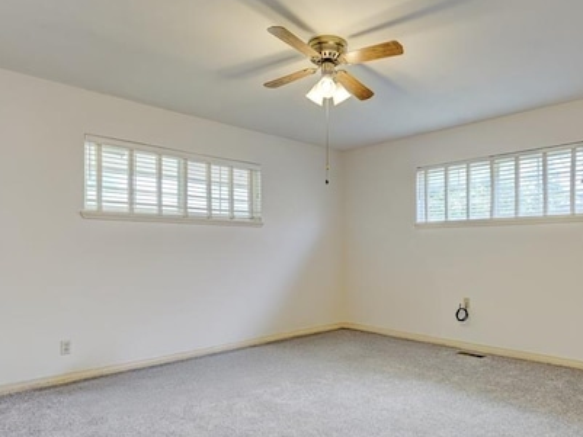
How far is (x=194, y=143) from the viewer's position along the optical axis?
4.85 meters

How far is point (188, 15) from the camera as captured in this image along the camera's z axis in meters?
2.78

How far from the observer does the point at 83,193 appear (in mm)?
4117

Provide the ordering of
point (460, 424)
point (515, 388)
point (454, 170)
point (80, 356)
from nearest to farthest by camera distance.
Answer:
point (460, 424) → point (515, 388) → point (80, 356) → point (454, 170)

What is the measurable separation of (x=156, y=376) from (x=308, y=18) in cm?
312

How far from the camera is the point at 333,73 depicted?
9.97ft

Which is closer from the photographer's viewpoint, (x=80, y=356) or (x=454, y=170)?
(x=80, y=356)

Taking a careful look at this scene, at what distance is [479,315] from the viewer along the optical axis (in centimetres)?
458

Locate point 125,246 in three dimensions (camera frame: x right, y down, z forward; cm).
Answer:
(-151, 27, 433)

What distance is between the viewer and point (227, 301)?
16.3 ft

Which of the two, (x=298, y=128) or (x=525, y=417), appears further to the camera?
(x=298, y=128)

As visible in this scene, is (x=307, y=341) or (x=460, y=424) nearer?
(x=460, y=424)

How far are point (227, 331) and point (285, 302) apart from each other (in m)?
0.87

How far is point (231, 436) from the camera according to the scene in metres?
2.61

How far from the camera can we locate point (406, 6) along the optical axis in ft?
8.39

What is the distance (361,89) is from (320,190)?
294 cm

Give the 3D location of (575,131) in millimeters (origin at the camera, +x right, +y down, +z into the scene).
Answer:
(2631, -809, 3963)

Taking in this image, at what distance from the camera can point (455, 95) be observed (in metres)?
3.89

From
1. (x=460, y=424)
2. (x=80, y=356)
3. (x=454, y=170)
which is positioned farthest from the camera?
(x=454, y=170)

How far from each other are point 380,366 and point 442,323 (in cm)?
127

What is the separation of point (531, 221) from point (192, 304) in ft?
11.6

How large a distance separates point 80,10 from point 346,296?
14.7ft

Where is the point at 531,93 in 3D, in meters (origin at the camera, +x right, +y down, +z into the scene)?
(2.10, -1.09, 3.80)
